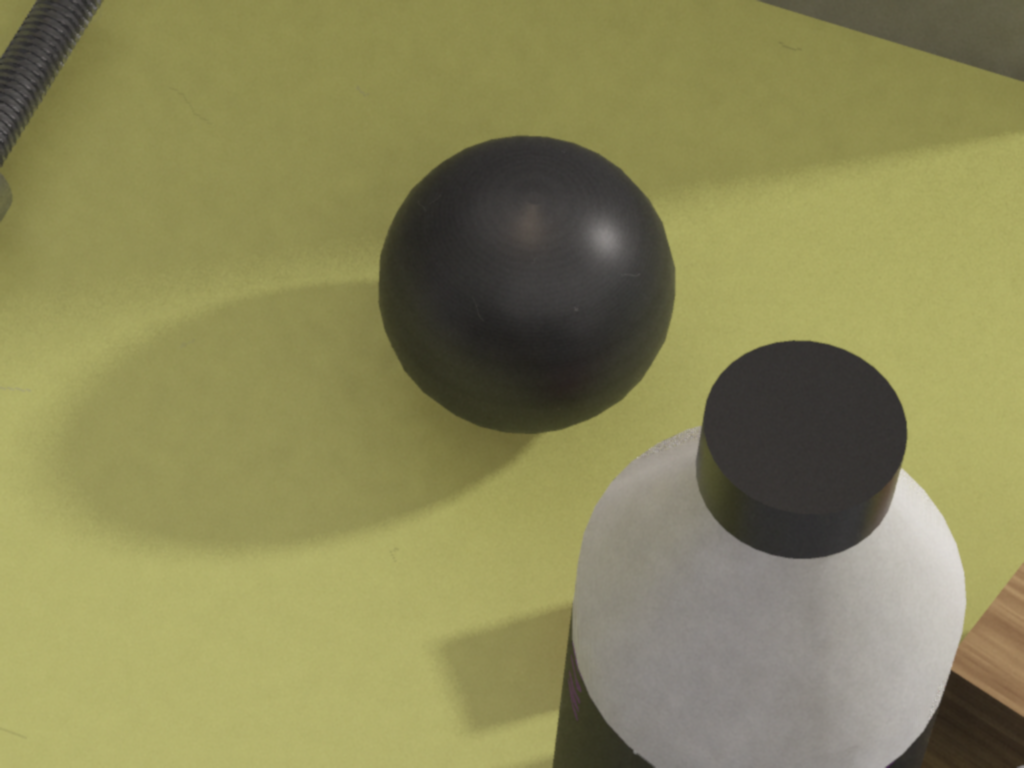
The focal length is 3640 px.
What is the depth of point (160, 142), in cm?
74.3
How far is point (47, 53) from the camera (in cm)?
73.4
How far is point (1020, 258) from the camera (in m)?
0.737
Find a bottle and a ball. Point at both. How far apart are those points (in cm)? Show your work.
Bottle: pixel (765, 584), depth ≈ 54.1 cm
Ball: pixel (526, 284), depth ≈ 66.5 cm
Offset across the image ≈ 5.9 cm
Depth offset = 66.5 - 54.1 = 12.4 cm
Total distance = sqrt(offset across the image^2 + depth offset^2) = sqrt(5.9^2 + 12.4^2) = 13.7 cm
